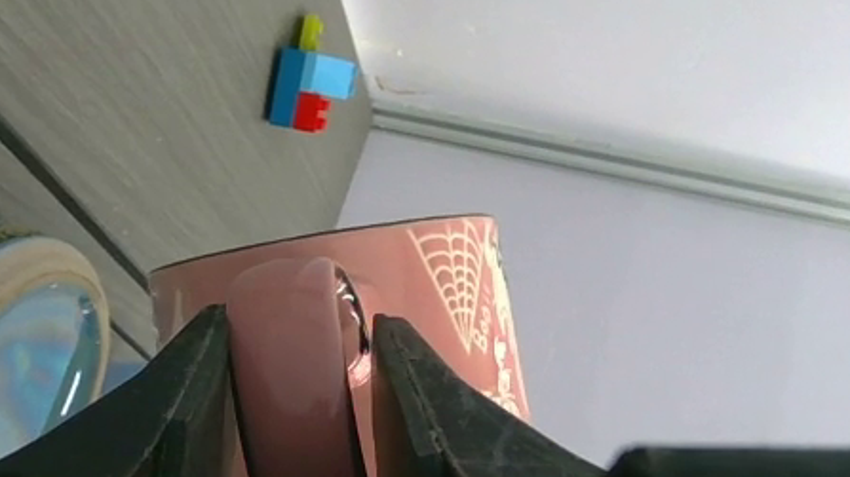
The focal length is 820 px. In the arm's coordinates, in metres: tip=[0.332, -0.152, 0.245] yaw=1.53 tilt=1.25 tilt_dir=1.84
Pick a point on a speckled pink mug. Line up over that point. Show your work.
Speckled pink mug: pixel (301, 289)
Going straight down, the gripper lands: left of the picture
Gap right in the picture ≈ -0.010 m, ignoring height (the point only appears right of the landing spot because of the viewpoint)
Gap up in the picture ≈ 0.018 m
Picture right, in the arm's axes = (cos(yaw), sin(yaw)) = (cos(1.53), sin(1.53)) = (0.041, 0.999)
Picture up, in the arm's axes = (-sin(yaw), cos(yaw)) = (-0.999, 0.041)
Move = gap right * picture right + gap up * picture up = -0.010 * (0.041, 0.999) + 0.018 * (-0.999, 0.041) = (-0.018, -0.009) m
Goal = tip + move = (0.332, -0.152) + (-0.018, -0.009) = (0.314, -0.161) m
Length of the move = sqrt((-0.018)^2 + (-0.009)^2) = 0.02012 m
Lined up to begin with (within 0.02 m)? 0.02012 >= 0.02, so no
